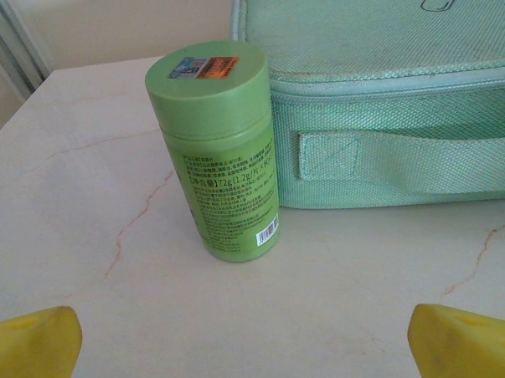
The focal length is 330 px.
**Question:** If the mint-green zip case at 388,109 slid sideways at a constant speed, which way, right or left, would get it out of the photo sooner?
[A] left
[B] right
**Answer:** [B] right

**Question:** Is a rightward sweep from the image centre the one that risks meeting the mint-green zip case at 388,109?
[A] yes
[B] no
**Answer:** [A] yes

